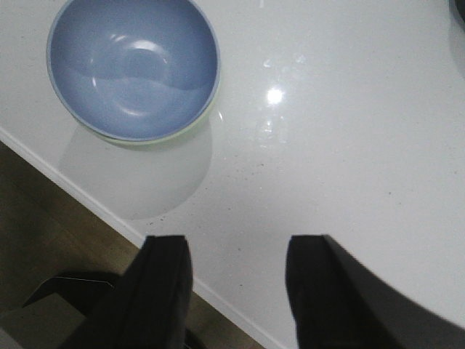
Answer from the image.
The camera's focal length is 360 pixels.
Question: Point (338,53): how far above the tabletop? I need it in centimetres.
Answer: ~0.0 cm

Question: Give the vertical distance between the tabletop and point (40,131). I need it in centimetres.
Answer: ~0.0 cm

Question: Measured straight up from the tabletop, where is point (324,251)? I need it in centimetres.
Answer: ~21.8 cm

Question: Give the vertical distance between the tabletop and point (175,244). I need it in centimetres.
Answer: ~21.5 cm

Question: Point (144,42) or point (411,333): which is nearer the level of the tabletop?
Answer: point (144,42)

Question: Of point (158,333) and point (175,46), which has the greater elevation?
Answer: point (158,333)

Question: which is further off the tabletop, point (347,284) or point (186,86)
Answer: point (347,284)

